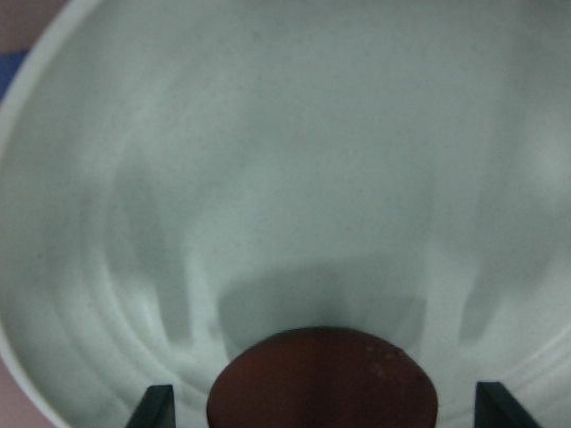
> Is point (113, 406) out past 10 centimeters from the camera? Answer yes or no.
Yes.
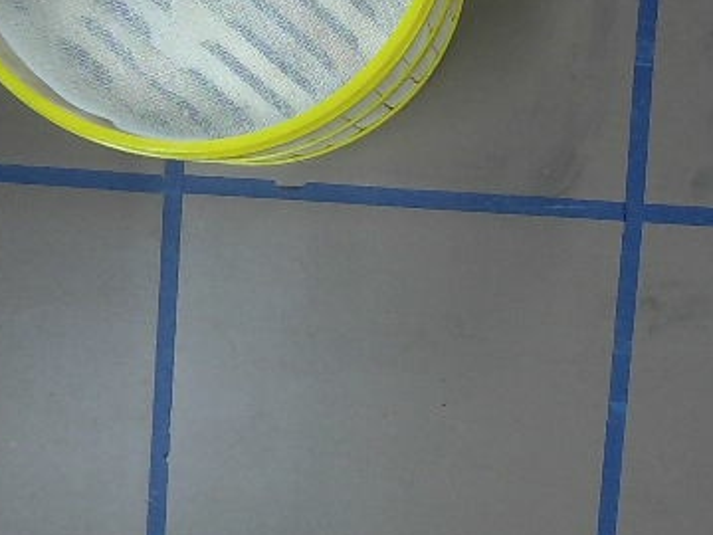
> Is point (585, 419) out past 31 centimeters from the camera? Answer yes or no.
Yes.
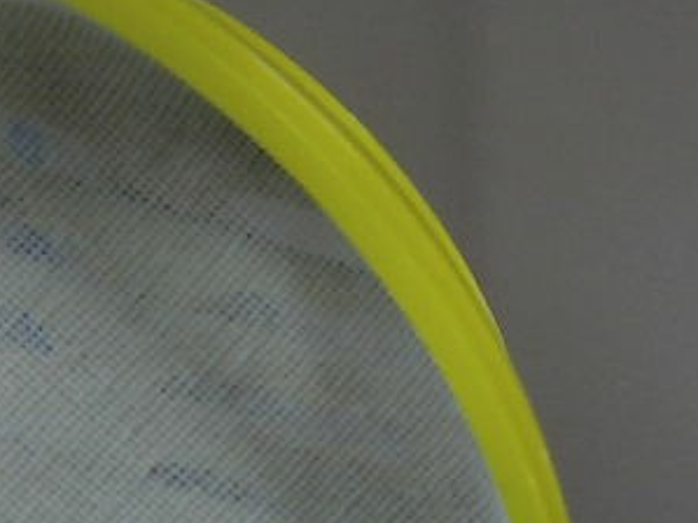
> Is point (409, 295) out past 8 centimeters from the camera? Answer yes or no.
Yes.
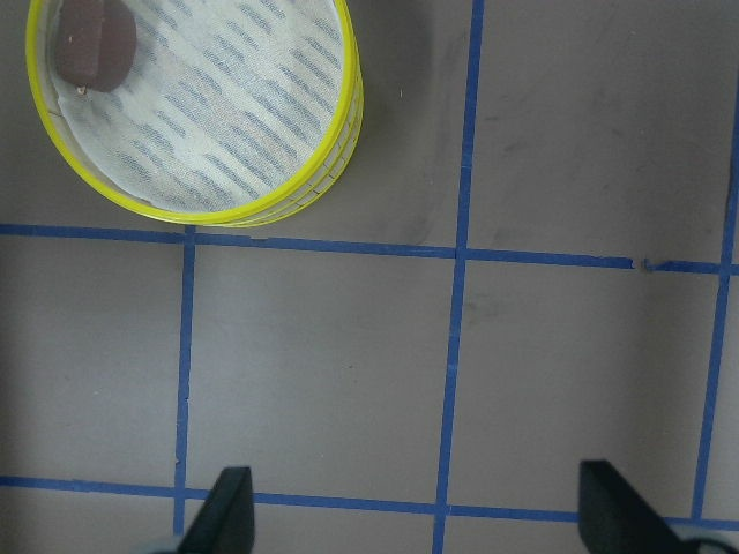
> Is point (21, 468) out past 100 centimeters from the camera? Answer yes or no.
No.
